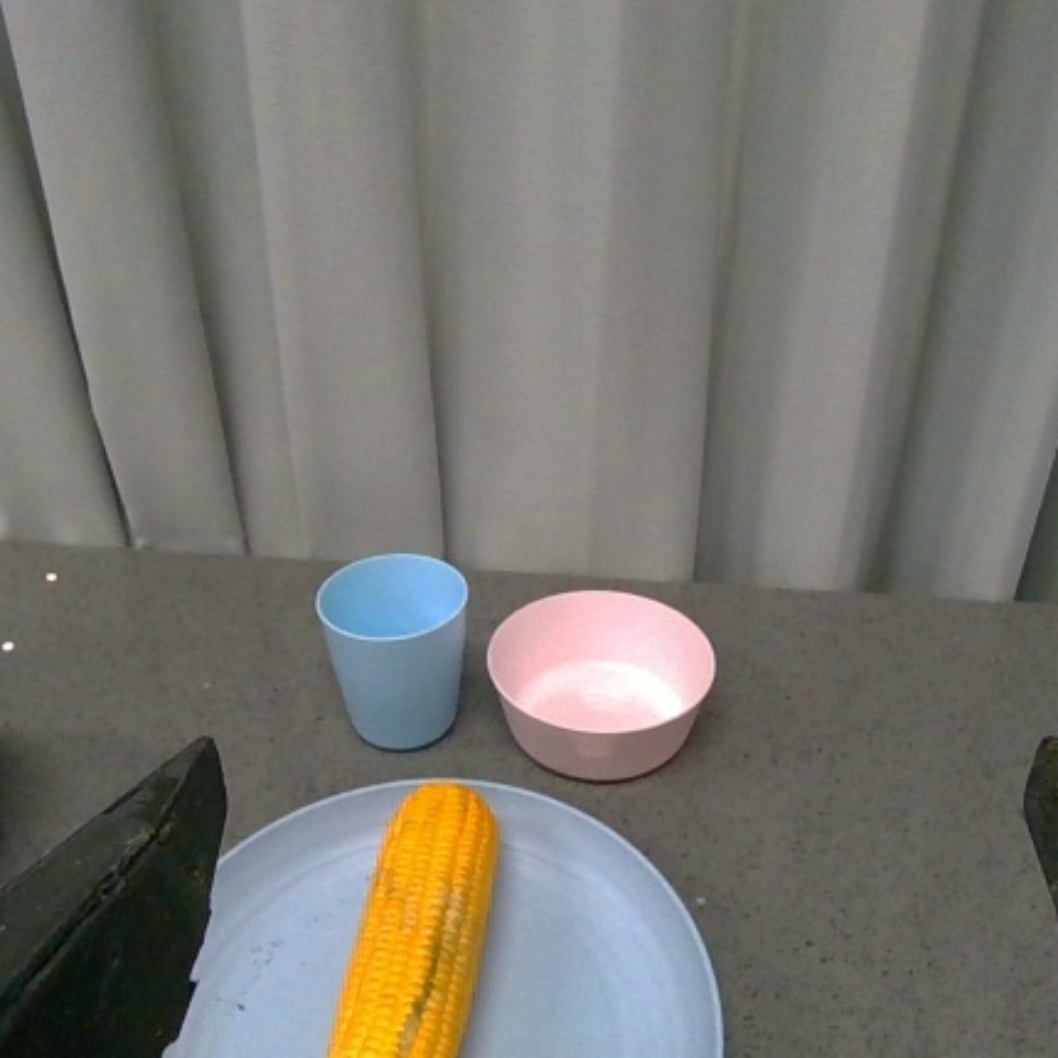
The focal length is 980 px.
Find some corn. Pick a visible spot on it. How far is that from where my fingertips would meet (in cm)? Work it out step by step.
Where the fingertips would meet: at (601, 763), depth ≈ 10.0 cm
Corn: at (412, 975), depth ≈ 34.5 cm
Ahead = object depth - fingertip depth = 34.5 - 10.0 = 24.5 cm
Right of the fingertips ≈ -4.8 cm
Down from the fingertips ≈ 13.0 cm
Total distance = √(ahead² + right² + down²) = √(24.5² + (-4.8)² + 13.0²) = 28.1 cm
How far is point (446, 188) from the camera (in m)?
0.557
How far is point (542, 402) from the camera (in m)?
0.606
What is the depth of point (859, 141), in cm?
51.6
